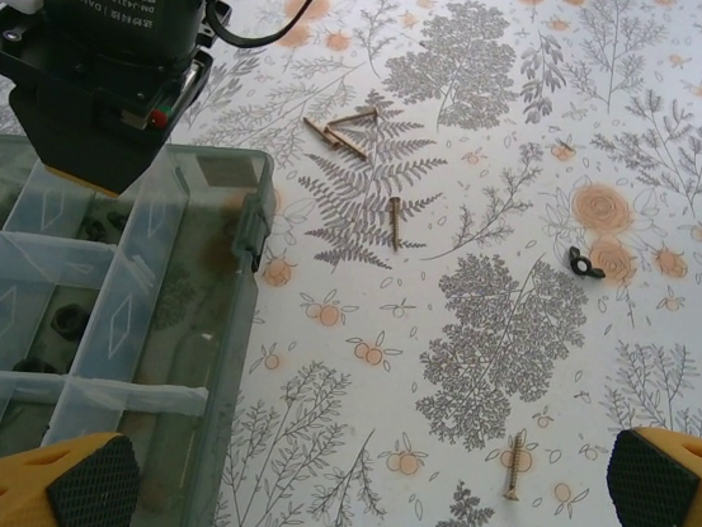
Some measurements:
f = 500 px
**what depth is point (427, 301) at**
Depth: 12.0 inches.

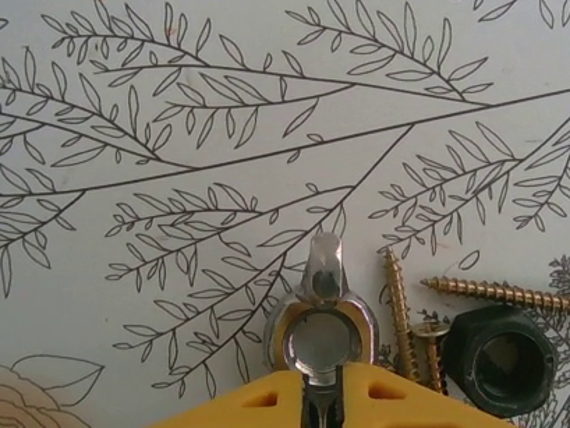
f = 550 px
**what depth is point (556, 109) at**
Depth: 4.1 inches.

